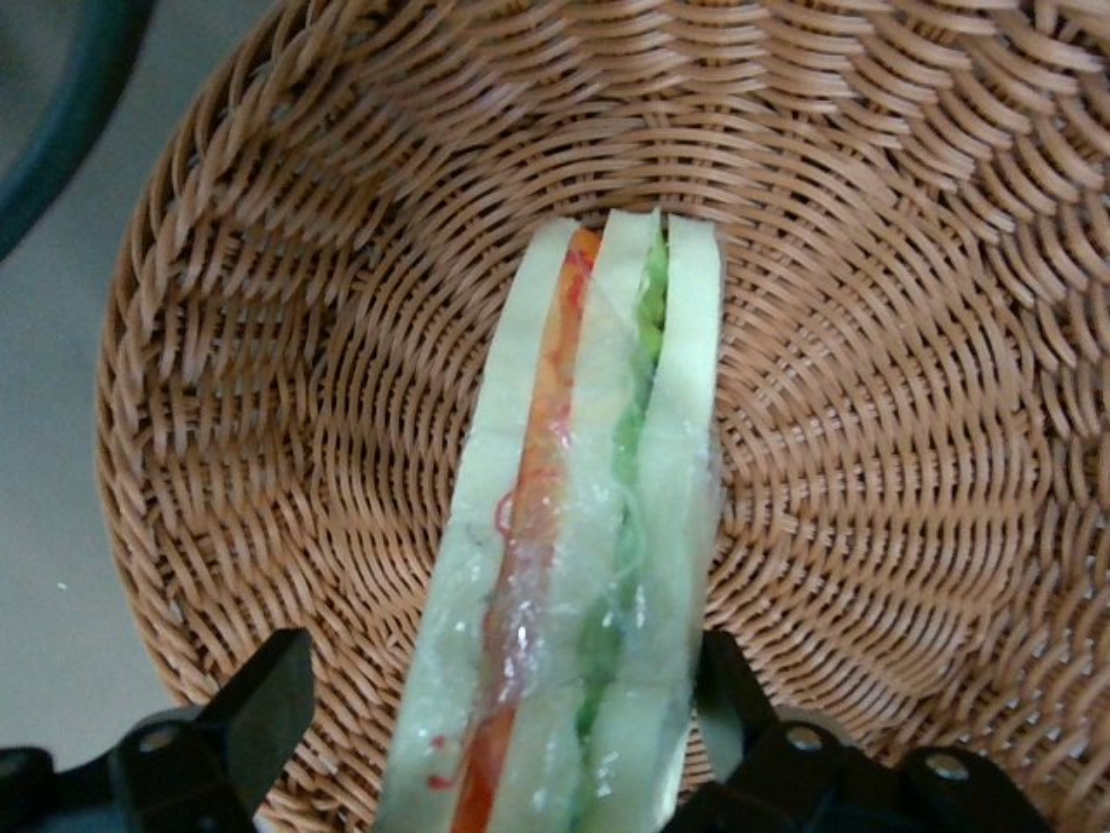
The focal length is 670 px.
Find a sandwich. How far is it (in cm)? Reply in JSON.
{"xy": [583, 556], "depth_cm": 13.1}
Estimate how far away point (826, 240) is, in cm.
17.7
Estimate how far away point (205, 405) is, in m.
0.188
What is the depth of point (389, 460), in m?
0.213
